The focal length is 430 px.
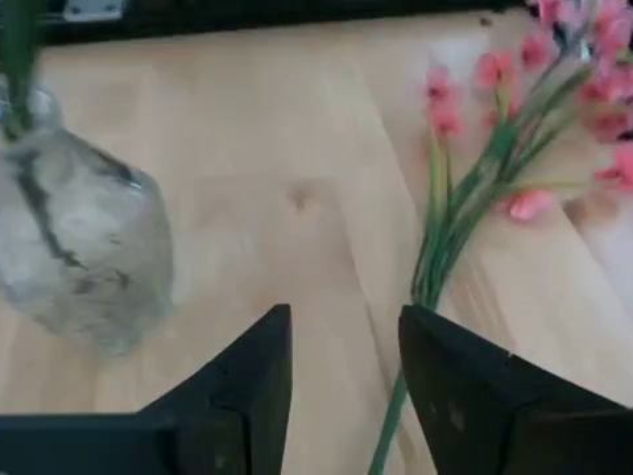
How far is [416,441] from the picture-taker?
0.617ft

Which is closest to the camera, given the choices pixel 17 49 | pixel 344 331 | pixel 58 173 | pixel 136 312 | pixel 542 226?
pixel 17 49

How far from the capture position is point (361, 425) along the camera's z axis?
0.191 meters

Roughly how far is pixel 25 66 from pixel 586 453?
14.2 centimetres

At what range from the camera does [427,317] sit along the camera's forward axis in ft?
0.311

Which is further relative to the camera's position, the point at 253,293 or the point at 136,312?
the point at 253,293

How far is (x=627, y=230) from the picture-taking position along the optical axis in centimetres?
26.2

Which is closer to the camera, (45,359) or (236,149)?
(45,359)

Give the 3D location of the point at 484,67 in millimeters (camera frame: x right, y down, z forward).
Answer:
(140, -141, 361)

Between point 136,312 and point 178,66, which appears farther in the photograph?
point 178,66

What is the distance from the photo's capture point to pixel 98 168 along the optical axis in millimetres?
153

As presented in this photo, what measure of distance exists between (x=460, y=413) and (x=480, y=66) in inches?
14.06

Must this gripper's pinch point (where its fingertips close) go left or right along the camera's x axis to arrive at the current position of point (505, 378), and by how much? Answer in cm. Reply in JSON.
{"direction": "right", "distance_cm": 2.3}

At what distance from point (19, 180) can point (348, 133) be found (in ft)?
0.730

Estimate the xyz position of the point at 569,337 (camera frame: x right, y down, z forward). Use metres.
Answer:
(0.128, 0.051, 0.219)

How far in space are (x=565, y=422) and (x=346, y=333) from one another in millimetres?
172

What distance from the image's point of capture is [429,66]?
363 mm

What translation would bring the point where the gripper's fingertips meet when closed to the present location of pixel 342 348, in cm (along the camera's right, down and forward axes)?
(0.6, 3.5, 10.3)

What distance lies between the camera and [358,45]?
1.252 ft

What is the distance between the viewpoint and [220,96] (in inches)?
13.16

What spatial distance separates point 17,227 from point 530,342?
8.97 inches

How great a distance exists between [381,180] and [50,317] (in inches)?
7.96

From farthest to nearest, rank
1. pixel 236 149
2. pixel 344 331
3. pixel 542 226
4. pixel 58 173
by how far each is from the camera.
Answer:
1. pixel 236 149
2. pixel 542 226
3. pixel 344 331
4. pixel 58 173

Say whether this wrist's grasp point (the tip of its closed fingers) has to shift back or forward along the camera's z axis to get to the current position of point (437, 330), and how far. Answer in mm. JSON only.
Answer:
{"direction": "back", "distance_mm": 22}

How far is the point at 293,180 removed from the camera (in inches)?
11.10

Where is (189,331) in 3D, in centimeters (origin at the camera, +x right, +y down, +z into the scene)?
(-6.5, 4.8, 21.6)

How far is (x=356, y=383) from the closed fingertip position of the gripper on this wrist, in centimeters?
10.6
